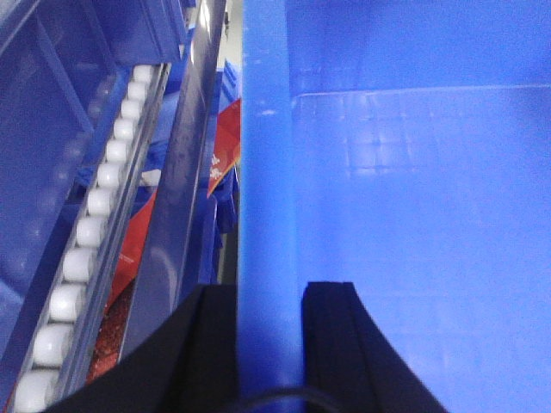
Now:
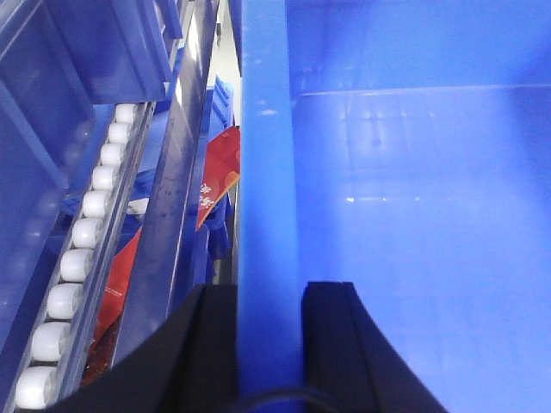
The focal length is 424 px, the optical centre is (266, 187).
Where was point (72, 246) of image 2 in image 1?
[87, 213]
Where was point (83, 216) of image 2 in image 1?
[98, 185]
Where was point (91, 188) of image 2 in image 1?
[105, 160]
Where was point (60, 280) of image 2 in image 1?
[76, 245]
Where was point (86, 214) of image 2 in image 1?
[100, 184]
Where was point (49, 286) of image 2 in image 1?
[66, 247]
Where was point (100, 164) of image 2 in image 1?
[114, 135]
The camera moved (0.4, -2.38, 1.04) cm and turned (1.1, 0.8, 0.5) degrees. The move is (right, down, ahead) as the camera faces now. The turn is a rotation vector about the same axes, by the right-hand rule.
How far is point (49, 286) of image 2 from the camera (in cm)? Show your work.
Match in image 1: (66, 247)
Lens distortion: small
With the camera's turn undone = (66, 247) rotated by (-1.1, -0.8, -0.5) degrees = (59, 258)
Disparity in y = 258 - 286 = -28 px
Pixels from centre = 258 - 187 = 71 px
Depth = (focal length × move down - pixels from centre × move ahead) / disparity = (424 × (-2.38) - 71 × 1.04) / (-28) = (-1009.12 - 73.84) / (-28) = -1082.96 / (-28) = 38.7 cm
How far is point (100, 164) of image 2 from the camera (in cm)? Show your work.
Match in image 1: (114, 135)
Lens distortion: small
With the camera's turn undone = (114, 135) rotated by (-1.1, -0.8, -0.5) degrees = (107, 144)
Disparity in y = 144 - 164 = -20 px
Pixels from centre = 144 - 187 = -43 px
Depth = (focal length × move down - pixels from centre × move ahead) / disparity = (424 × (-2.38) - (-43) × 1.04) / (-20) = (-1009.12 - (-44.72)) / (-20) = -964.4 / (-20) = 48.2 cm
